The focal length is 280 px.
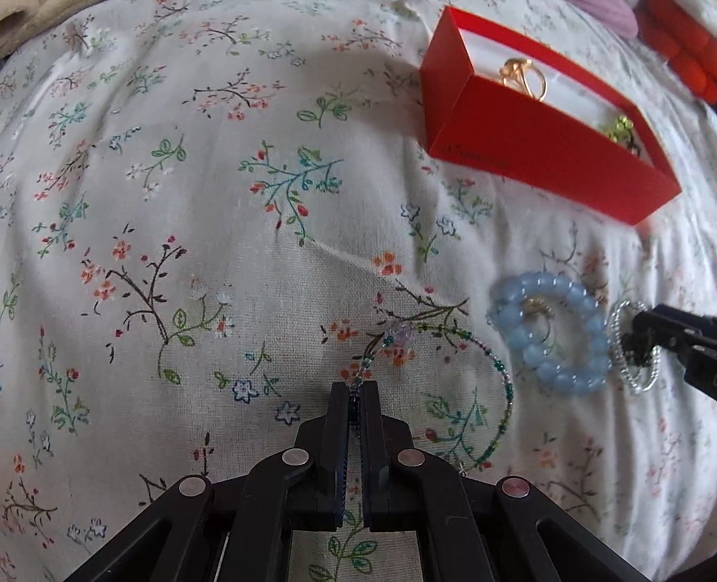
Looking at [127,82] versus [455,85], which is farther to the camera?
[127,82]

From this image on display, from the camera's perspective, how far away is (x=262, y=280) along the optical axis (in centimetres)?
12.1

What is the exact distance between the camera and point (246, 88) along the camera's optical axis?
151mm

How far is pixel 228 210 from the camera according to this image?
0.129 meters

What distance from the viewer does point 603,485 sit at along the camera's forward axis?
0.384ft

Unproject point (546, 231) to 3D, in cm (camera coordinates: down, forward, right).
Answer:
(-3.8, 15.8, 10.3)

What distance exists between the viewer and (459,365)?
127mm

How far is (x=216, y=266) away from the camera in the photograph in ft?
0.395

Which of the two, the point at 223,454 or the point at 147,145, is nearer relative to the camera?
the point at 223,454

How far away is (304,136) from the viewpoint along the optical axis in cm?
14.4

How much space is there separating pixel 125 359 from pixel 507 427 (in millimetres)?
159

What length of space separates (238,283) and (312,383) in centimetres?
4.7

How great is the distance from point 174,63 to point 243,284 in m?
0.185

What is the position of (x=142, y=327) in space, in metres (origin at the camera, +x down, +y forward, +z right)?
(0.010, 0.108, -0.085)

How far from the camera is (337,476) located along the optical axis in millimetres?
71

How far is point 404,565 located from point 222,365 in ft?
0.337

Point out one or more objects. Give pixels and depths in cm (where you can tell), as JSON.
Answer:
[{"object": "thin green seed-bead bracelet", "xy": [499, 366]}, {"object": "floral cloth", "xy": [223, 224], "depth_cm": 12.7}]

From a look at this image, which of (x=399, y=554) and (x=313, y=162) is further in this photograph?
(x=313, y=162)
